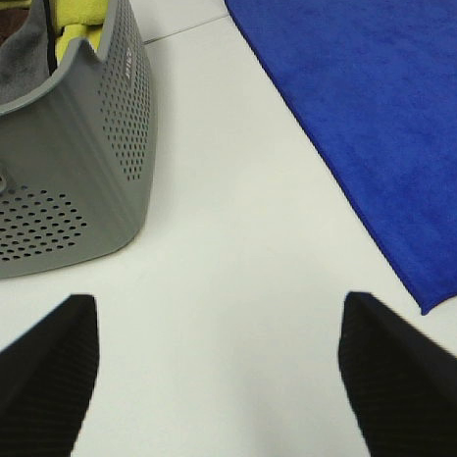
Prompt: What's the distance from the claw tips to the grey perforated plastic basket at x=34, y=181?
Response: Approx. 28.4 centimeters.

